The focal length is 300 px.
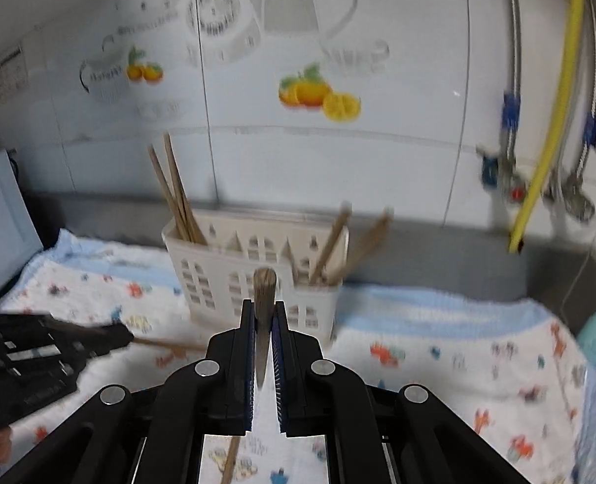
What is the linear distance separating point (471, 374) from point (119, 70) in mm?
638

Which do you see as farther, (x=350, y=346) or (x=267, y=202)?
(x=267, y=202)

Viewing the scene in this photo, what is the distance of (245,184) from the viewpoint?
1.370 feet

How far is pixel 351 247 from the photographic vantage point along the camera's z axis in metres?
0.41

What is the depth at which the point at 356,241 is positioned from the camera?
15.89 inches

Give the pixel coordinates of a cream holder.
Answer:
[225,291]

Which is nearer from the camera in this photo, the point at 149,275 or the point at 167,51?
the point at 167,51

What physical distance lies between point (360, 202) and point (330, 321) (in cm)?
16.4

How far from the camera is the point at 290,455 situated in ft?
0.81

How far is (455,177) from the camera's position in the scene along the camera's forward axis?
1.162 feet

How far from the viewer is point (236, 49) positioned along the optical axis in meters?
0.31

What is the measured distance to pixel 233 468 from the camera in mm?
231

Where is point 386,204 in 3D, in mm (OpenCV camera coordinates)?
(121, -49, 396)

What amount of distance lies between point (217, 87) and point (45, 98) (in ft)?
1.22

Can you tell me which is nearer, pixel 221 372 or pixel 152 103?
pixel 221 372

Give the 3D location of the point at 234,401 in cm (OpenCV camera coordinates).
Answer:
(-1.5, 4.1, 6.8)

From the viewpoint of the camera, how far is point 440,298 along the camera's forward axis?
0.42m

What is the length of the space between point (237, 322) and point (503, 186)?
1.163 ft
